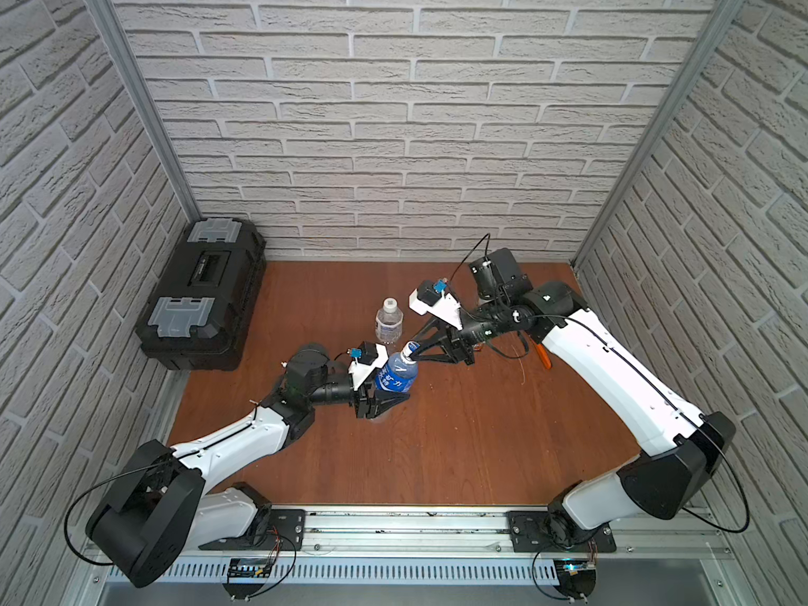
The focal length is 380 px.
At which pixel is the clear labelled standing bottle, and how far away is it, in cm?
(389, 323), 87.1 cm
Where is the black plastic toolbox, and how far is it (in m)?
(198, 314), 0.870 m
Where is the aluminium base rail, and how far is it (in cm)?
(369, 544), 76.1 cm
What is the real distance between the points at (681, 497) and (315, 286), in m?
0.940
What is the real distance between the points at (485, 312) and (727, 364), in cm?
53.2
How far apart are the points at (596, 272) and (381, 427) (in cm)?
82.7
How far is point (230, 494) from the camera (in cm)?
63.3
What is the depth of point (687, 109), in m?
0.840
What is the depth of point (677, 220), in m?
0.858
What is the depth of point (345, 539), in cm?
74.9
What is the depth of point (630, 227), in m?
1.024
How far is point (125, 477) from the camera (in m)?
0.438
